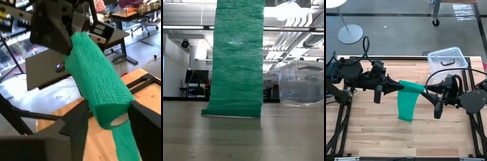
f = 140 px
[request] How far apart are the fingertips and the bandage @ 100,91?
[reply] 1.3 cm
